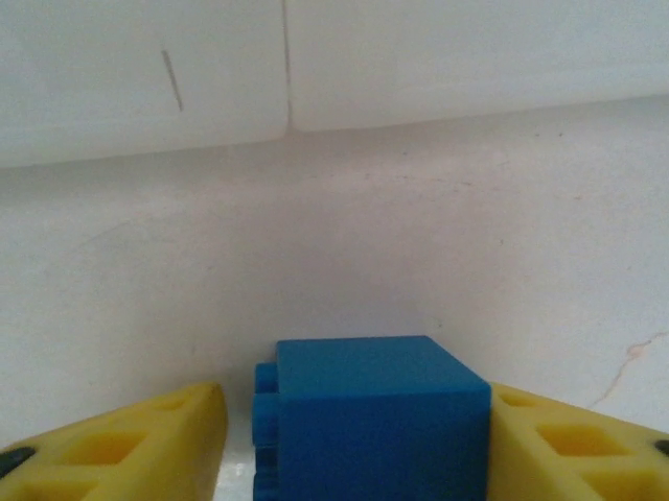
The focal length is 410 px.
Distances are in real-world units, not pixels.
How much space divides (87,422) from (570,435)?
85mm

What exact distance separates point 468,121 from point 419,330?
54 millimetres

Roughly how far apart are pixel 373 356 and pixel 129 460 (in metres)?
0.05

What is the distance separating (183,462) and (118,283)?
4.2cm

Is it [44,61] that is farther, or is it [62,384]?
[62,384]

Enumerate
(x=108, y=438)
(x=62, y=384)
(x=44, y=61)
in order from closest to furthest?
(x=44, y=61)
(x=108, y=438)
(x=62, y=384)

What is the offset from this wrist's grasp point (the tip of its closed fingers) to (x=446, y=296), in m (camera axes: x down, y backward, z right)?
(-0.023, -0.011, 0.027)

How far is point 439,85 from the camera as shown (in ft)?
0.21

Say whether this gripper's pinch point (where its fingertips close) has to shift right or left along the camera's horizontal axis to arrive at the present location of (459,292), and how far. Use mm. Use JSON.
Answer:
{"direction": "right", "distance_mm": 30}

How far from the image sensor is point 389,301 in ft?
0.34

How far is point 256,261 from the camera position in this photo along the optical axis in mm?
96

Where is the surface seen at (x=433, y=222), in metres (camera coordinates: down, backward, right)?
(-0.007, -0.102, 0.024)

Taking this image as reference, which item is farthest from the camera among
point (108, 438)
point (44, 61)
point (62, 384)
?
point (62, 384)

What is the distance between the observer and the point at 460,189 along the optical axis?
103 millimetres

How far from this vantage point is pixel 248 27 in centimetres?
5.1

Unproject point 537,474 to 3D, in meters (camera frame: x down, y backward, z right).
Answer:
(0.033, -0.059, 0.029)

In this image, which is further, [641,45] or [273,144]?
[273,144]

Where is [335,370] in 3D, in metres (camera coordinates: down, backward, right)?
(0.023, -0.080, 0.000)

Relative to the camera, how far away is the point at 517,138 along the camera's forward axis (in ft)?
0.34

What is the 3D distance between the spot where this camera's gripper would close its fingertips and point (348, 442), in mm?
24

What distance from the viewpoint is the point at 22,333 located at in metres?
0.09

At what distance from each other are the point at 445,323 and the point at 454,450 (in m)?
0.04

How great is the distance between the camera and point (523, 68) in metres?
0.07

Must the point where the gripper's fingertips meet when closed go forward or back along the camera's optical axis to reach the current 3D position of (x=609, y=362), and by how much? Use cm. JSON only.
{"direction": "forward", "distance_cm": 2.0}

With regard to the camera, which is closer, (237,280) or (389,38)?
(389,38)

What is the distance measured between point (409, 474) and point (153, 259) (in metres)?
0.07

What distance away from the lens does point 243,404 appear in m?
0.10
